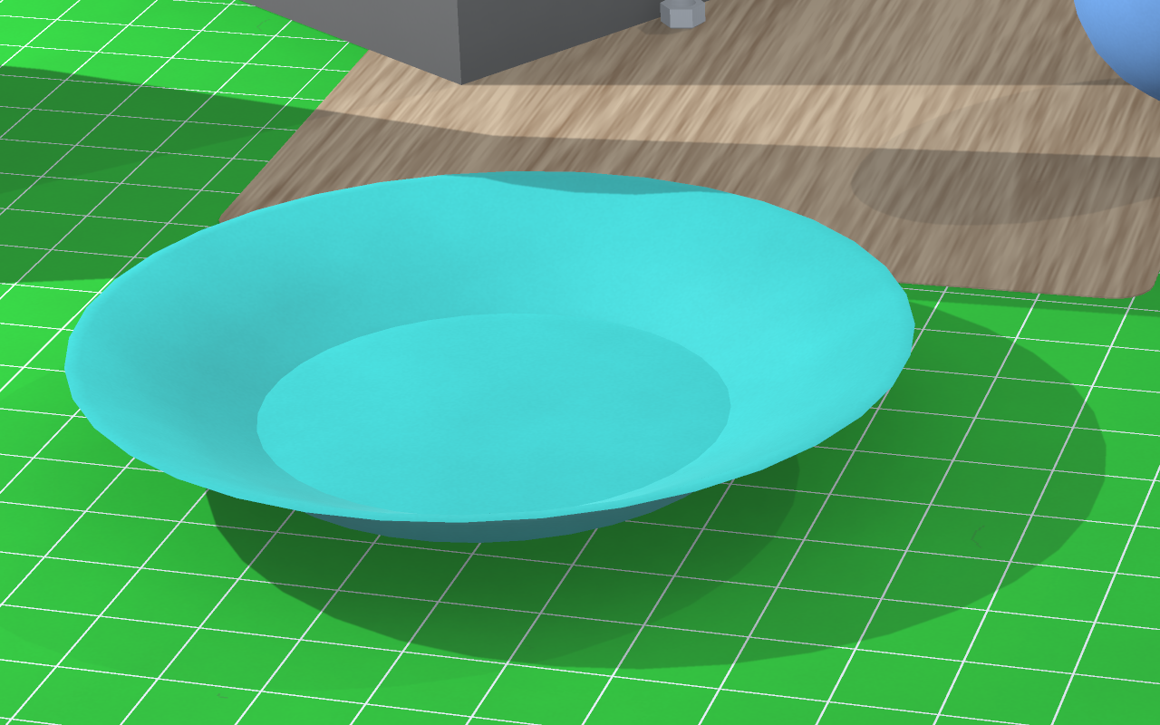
Which object lies further away from the lens, the nut near (682, 13) or the plate near (489, 351)?
The nut is farther.

Which object lies further away from the lens, the spot at pixel (808, 505) or the spot at pixel (557, 2)?
The spot at pixel (557, 2) is farther.

Work out how far the spot at pixel (808, 505) is from the plate near (489, 351). Report lengths in inches.
roughly 3.6 inches

Depth to the spot at pixel (94, 541), please. Report lengths in inches.
32.0 inches, roughly.

Tell me the distance from the viewpoint to the spot at pixel (432, 502). Report lengths in inches.
Estimated at 32.0 inches.

Quick one: depth of the spot at pixel (385, 490)? Report lengths in inches.
Depth: 32.2 inches.

Is the camera more than 73 inches away from the spot at pixel (556, 323)?
No.

